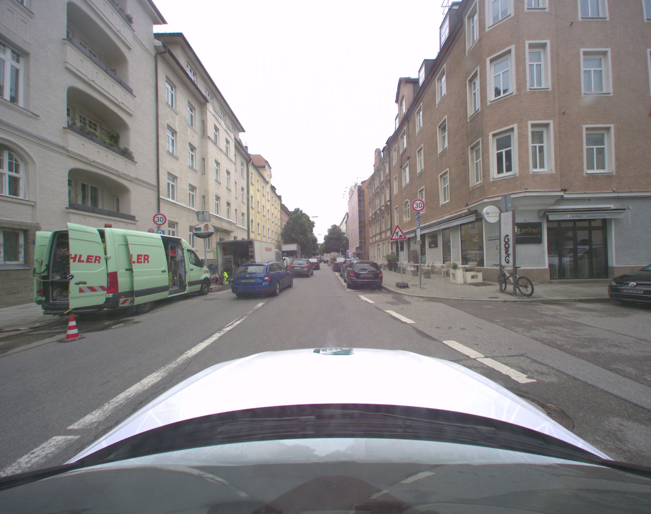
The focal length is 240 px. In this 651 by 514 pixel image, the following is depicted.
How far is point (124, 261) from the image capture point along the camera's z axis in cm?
699

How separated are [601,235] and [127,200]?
2472 cm

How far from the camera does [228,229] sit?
90.1ft

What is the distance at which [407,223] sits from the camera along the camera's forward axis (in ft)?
76.8

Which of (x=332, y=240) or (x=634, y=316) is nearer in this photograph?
(x=634, y=316)

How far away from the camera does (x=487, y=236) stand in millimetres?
11917

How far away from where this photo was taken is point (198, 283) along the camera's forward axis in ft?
34.7

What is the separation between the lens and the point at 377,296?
9.71m

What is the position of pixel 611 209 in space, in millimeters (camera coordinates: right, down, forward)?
(12298, -1994, 10623)

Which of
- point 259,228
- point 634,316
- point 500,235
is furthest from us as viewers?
point 259,228

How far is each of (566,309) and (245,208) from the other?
3528cm

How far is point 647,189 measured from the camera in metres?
10.6

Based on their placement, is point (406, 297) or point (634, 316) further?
point (406, 297)

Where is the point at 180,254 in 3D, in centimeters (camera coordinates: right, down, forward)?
(-604, -6, 986)

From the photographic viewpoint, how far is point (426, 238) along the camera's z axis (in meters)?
19.0

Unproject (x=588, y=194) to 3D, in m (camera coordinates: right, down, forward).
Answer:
(11.14, -2.61, 10.49)

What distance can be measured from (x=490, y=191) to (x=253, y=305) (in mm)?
11181

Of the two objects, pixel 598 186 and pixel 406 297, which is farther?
pixel 598 186

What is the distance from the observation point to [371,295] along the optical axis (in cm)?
1000

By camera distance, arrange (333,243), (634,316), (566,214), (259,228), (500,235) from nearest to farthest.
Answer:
(634,316), (500,235), (566,214), (259,228), (333,243)

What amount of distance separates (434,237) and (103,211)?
19.8m

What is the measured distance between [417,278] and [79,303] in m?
14.7

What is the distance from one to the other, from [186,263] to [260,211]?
34.9 m
